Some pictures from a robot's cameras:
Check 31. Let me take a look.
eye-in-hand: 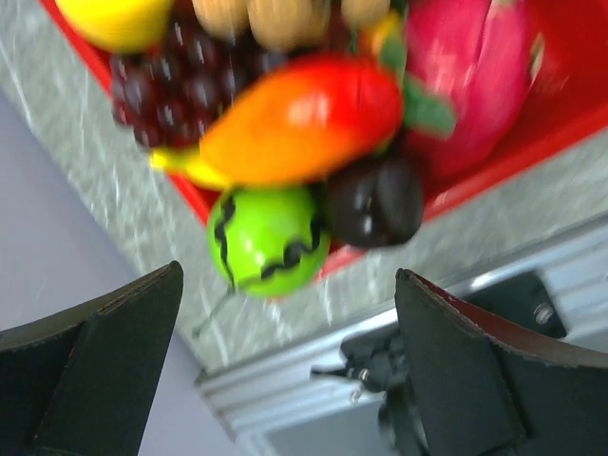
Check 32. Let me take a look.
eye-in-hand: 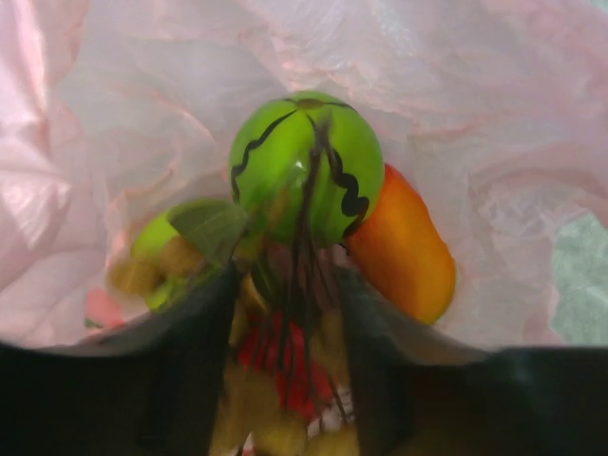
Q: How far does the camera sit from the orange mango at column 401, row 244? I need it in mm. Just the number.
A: 215
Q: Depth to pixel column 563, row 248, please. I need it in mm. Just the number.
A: 263
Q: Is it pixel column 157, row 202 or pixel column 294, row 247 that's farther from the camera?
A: pixel column 157, row 202
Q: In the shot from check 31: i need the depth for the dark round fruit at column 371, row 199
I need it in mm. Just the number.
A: 209
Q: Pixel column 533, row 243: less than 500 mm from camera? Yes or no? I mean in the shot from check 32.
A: Yes.
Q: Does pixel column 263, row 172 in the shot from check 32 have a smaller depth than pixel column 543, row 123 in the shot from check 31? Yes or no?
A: Yes.
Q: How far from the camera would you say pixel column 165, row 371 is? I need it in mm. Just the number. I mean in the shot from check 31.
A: 426
